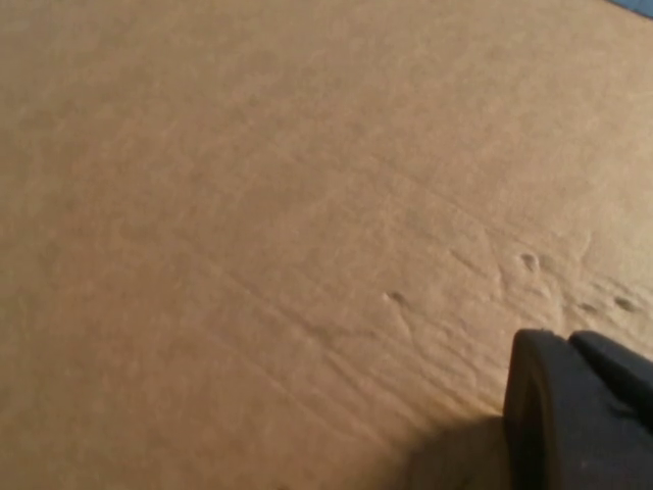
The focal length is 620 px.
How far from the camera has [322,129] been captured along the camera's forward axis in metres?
0.195

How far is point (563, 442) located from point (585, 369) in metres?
0.025

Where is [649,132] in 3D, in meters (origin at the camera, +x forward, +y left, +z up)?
(0.217, -0.115, 0.042)

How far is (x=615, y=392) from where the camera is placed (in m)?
0.093

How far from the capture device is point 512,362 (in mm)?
115

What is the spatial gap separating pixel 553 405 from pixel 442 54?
176mm

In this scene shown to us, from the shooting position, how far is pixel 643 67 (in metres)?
0.246

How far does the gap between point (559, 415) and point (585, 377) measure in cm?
1.5

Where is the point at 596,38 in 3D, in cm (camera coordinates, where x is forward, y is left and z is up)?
(25.7, -11.4, 8.9)

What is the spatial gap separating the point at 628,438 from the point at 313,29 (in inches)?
7.69

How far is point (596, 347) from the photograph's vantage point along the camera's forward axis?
0.351 ft

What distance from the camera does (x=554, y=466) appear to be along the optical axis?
0.238 ft

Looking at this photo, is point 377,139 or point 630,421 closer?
point 630,421

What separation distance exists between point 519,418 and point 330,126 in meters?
0.116

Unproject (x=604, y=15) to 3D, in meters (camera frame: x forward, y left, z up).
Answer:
(0.272, -0.124, 0.103)

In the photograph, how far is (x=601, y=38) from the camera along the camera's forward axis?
0.258 metres

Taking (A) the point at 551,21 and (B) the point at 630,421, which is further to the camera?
(A) the point at 551,21

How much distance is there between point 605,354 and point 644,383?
0.42 inches

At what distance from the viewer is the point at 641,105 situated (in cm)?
22.8

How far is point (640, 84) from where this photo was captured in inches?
9.35
